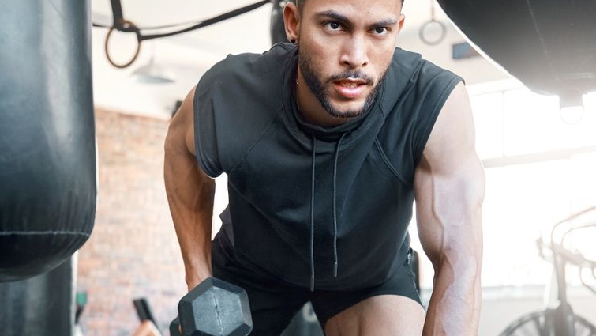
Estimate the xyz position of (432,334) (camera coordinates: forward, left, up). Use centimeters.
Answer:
(160, -21, -27)

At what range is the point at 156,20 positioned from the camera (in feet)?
24.7

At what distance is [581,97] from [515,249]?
708 centimetres

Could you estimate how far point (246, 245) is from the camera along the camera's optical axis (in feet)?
6.42

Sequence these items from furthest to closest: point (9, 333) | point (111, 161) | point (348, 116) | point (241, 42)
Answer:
point (111, 161) → point (241, 42) → point (9, 333) → point (348, 116)

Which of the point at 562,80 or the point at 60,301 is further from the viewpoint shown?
the point at 60,301

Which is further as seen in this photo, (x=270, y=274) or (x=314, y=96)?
(x=270, y=274)

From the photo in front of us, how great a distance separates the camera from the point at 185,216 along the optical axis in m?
1.90

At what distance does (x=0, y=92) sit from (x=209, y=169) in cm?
37

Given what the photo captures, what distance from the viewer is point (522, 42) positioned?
1.66 metres

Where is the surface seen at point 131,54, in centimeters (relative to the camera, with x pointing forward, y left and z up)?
(832, 136, 92)

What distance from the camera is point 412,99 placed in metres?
1.73

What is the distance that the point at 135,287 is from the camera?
1022cm

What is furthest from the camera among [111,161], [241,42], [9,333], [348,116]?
[111,161]

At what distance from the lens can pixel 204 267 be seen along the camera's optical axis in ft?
6.15

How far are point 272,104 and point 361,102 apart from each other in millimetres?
245

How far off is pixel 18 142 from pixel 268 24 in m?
6.41

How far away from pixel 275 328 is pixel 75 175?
23.0 inches

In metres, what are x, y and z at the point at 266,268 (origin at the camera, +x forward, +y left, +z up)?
(1.97, 0.06, -0.20)

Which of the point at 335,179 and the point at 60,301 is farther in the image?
the point at 60,301

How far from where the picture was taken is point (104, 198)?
998cm

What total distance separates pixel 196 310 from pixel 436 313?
392 millimetres

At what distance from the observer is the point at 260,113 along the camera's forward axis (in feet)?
5.75
